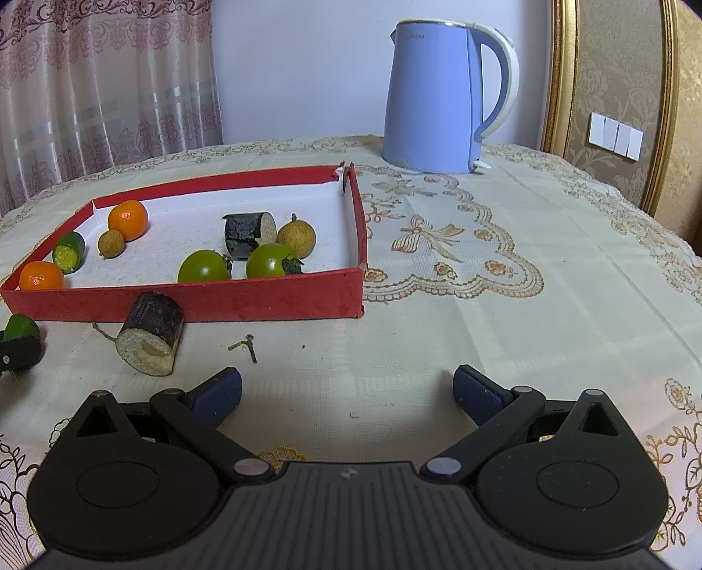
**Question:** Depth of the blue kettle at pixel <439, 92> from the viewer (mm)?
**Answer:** That's 371 mm.

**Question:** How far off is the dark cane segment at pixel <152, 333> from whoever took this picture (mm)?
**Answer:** It's roughly 146 mm from the lens.

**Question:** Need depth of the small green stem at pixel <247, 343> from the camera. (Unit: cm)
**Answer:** Close to 17.6 cm.

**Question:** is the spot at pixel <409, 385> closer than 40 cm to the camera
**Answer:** Yep

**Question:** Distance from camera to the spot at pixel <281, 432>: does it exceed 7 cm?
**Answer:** Yep

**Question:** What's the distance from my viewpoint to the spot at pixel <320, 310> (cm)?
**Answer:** About 18.6 cm from the camera.

